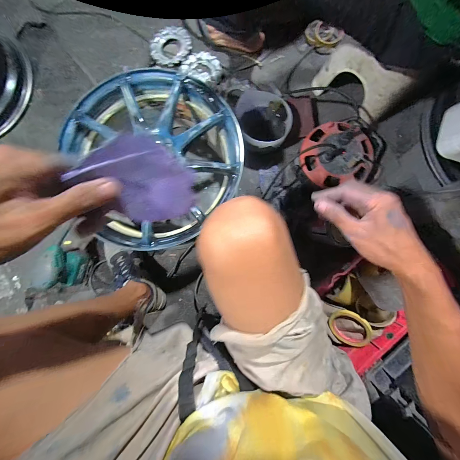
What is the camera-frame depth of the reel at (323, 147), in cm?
61.0
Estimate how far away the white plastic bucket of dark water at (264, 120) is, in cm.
64.4
